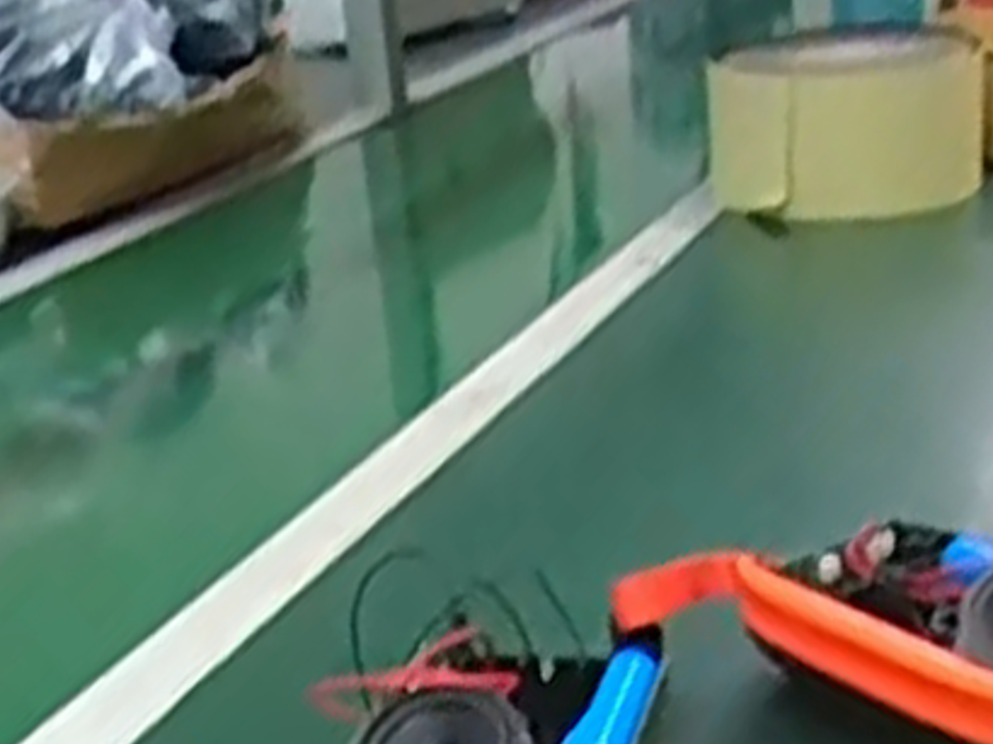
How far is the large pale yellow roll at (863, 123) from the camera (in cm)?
132.7
